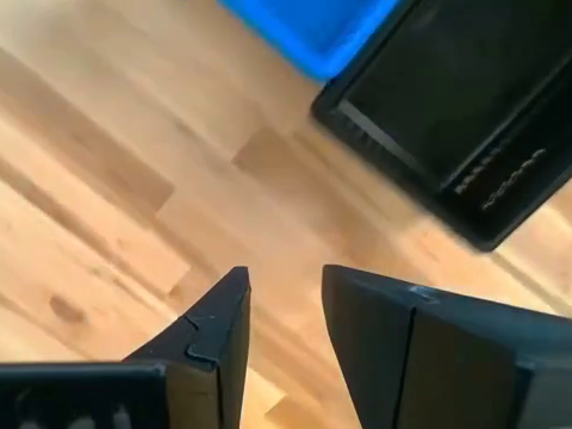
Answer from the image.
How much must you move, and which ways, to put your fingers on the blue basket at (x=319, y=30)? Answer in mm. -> Travel 35 millimeters to the right, 82 millimeters up and 194 millimeters forward.
